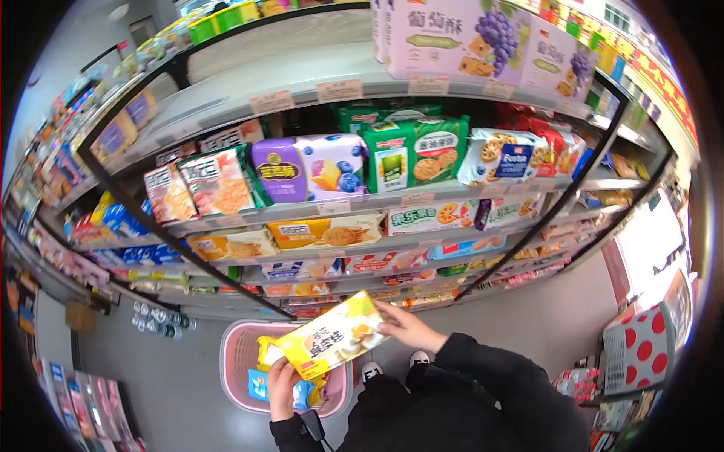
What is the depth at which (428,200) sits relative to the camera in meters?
0.369

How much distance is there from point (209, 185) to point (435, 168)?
0.364 m

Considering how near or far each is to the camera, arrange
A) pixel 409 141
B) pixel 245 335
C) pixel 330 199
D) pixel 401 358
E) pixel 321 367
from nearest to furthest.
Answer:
pixel 409 141 < pixel 330 199 < pixel 321 367 < pixel 245 335 < pixel 401 358

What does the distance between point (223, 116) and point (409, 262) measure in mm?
566

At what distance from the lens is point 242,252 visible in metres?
0.495

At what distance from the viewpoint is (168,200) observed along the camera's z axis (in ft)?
1.090

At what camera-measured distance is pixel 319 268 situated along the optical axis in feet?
2.047

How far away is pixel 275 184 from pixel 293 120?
192mm

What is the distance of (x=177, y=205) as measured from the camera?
336 millimetres

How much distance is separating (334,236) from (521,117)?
0.470 metres

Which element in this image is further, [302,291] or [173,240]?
[302,291]

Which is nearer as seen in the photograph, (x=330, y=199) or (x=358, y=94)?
(x=358, y=94)

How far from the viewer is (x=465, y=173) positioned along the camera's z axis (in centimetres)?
36.1

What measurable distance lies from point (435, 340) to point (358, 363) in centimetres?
101.6

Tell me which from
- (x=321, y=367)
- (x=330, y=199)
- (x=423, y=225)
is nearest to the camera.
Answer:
(x=330, y=199)

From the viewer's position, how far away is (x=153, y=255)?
510 millimetres

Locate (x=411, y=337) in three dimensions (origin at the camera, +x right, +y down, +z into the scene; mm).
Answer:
(99, 203, 357)

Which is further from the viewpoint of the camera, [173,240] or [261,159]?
[173,240]

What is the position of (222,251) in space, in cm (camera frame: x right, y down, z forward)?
(-31.5, 7.3, 48.7)

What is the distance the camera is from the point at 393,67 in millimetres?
237

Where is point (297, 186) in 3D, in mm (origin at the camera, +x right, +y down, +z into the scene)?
(-86, -53, 347)

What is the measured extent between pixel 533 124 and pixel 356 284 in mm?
744

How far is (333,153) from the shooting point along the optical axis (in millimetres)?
306
